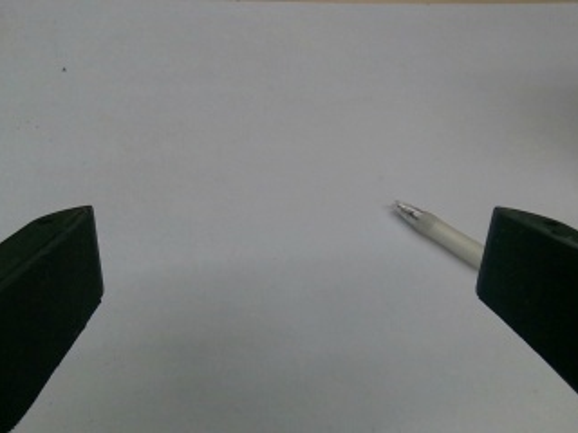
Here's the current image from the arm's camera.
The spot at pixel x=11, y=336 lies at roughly 60 millimeters from the camera.
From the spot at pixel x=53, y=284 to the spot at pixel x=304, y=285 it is 133 millimeters.
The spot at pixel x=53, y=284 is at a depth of 70 millimeters.
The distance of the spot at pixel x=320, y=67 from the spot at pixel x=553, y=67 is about 221 millimeters.
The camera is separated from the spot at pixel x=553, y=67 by 366 millimeters.
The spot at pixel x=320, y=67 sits 309 millimeters from the camera.
